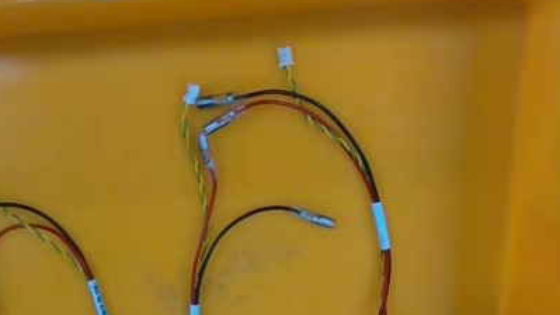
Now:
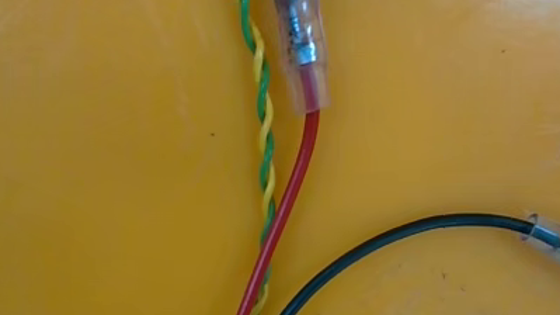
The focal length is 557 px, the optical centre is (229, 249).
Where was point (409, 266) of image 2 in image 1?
[254, 225]
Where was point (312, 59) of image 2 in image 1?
[212, 165]
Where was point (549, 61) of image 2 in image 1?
[288, 157]
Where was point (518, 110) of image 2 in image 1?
[281, 172]
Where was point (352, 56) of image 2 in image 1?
[225, 161]
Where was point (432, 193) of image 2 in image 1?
[258, 201]
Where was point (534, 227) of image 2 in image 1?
[292, 209]
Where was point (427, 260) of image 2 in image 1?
[259, 223]
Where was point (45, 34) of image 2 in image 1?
[130, 163]
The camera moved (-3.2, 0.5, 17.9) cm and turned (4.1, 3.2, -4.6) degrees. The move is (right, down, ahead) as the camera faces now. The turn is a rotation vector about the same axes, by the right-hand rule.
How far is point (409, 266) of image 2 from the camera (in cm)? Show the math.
Match in image 1: (254, 225)
Lens distortion: small
Corrected for the turn = (254, 225) rotated by (-4.1, -3.2, 4.6) degrees = (223, 266)
Shift in x = 223 - 409 = -186 px
Pixels from centre = 223 - 229 = -6 px
Depth = (focal length * move right - pixels from centre * move ahead) / shift = (557 * (-3.2) - (-6) * 17.9) / (-186) = (-1782.4 - (-107.4)) / (-186) = -1675 / (-186) = 9.0 cm
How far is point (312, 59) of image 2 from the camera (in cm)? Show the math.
Match in image 1: (212, 165)
Lens distortion: small
Corrected for the turn = (212, 165) rotated by (-4.1, -3.2, 4.6) degrees = (186, 203)
Shift in y = 203 - 59 = 144 px
Pixels from centre = 203 - 249 = -46 px
Depth = (focal length * move down - pixels from centre * move ahead) / shift = (557 * 0.5 - (-46) * 17.9) / 144 = (278.5 - (-823.4)) / 144 = 1101.9 / 144 = 7.7 cm
